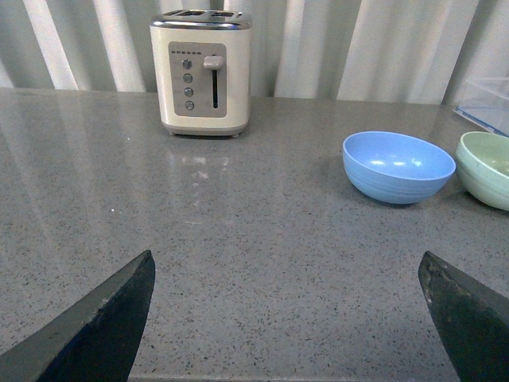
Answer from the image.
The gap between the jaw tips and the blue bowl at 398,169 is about 392 mm.
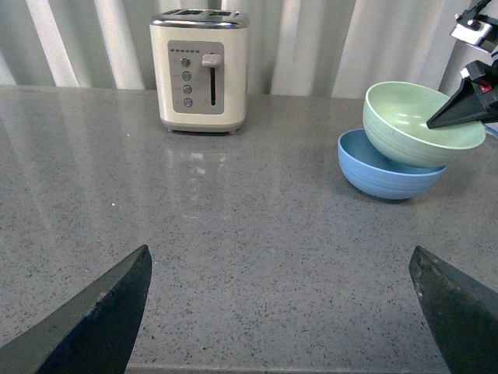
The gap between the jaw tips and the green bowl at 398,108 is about 404 mm.
